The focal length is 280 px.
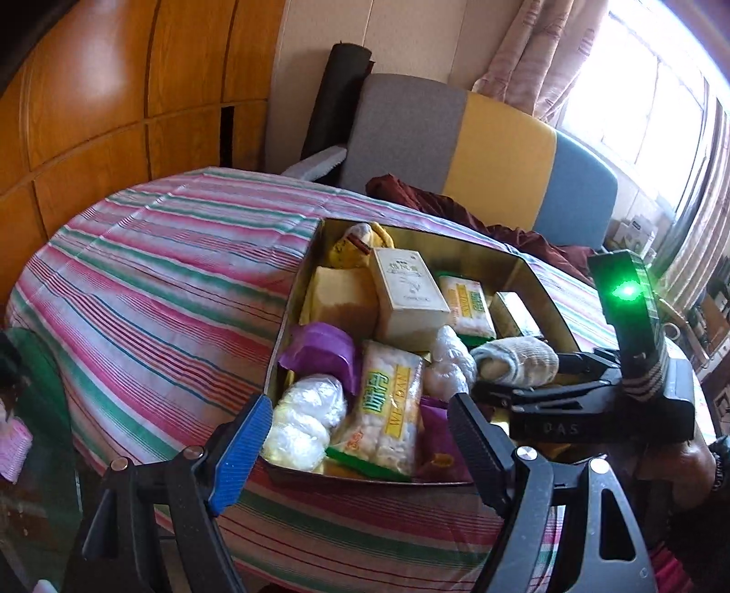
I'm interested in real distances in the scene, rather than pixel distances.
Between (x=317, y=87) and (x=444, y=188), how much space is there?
0.791 meters

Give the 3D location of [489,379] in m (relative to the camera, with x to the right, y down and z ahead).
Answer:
(0.105, 0.049, 0.204)

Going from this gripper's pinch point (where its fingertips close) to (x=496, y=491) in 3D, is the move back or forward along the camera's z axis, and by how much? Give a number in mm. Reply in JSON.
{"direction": "back", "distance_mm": 67}

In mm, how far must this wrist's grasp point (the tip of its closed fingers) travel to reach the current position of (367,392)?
57

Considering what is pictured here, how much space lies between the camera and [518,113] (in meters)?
0.715

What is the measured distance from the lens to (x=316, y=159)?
749 millimetres

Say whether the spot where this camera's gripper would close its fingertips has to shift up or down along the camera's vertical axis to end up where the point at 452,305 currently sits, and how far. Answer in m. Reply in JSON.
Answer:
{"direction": "up", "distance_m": 0.048}

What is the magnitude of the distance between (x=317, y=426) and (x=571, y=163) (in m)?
1.227

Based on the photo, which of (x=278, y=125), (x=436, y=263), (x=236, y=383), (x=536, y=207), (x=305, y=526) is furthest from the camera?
(x=278, y=125)

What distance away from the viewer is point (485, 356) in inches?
8.26

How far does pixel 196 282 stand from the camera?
11.03 inches

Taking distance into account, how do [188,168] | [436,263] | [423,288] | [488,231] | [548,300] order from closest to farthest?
[423,288] < [548,300] < [436,263] < [488,231] < [188,168]

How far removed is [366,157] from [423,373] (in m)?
0.955

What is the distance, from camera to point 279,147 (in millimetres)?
1195

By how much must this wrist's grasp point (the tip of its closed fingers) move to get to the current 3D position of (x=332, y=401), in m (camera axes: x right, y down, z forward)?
(-0.017, 0.019, 0.044)

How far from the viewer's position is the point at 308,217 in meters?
0.419

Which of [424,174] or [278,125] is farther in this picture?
[278,125]

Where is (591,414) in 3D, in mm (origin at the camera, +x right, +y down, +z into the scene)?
(123, 51, 104)

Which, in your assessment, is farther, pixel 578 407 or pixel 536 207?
pixel 536 207

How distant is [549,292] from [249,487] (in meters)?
0.489

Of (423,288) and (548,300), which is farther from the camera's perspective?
(548,300)

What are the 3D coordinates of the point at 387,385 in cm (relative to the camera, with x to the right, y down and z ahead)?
(2.0, 4.7, 19.0)

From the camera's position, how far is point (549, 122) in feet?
2.657

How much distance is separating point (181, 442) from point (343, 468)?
119 mm

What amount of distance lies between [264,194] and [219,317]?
0.319 meters

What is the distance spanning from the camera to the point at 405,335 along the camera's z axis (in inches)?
9.11

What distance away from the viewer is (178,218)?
0.380m
